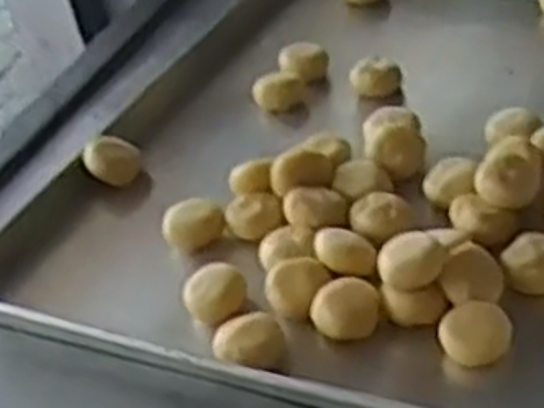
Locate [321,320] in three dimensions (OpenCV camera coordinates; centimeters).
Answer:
(3.0, 7.0, 63.4)

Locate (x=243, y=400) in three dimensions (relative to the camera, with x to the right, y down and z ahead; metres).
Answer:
(-0.016, 0.114, 0.612)

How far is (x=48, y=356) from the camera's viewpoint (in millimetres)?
683

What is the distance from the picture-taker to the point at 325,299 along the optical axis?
25.02 inches

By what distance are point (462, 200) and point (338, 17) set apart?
34.1 cm

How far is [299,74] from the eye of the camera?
0.873 metres

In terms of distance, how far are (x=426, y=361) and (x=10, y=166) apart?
397 millimetres

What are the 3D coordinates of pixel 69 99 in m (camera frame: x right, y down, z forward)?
(-0.164, -0.085, 0.917)

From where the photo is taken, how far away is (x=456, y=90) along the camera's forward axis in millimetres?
811

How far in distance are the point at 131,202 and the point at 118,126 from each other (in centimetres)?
7.1

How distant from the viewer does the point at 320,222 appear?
0.694 m

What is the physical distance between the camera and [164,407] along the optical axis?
0.622 m

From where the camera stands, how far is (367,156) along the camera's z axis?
743 mm

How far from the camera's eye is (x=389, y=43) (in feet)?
3.144

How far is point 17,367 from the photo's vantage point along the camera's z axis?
26.80 inches

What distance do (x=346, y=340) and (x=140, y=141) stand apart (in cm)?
28.9
